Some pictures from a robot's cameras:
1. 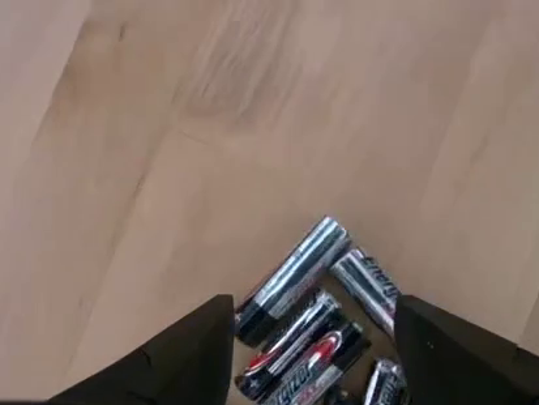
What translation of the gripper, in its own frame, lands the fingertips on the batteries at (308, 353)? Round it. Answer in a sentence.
To touch the batteries at (308, 353), the robot must shift its gripper 0 inches left, 1 inch down and 1 inch forward.
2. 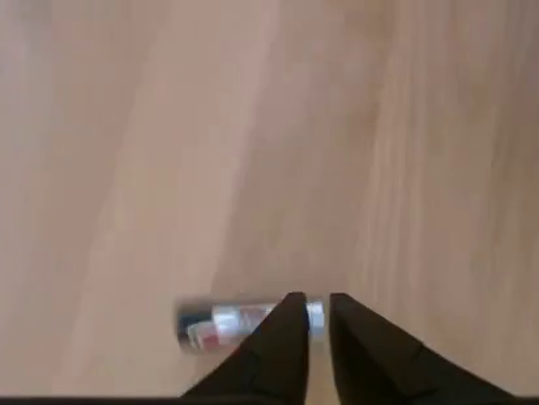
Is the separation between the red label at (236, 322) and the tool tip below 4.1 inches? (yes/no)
yes
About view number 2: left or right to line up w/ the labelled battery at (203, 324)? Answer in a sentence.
To reach the labelled battery at (203, 324), the hand has to go left.
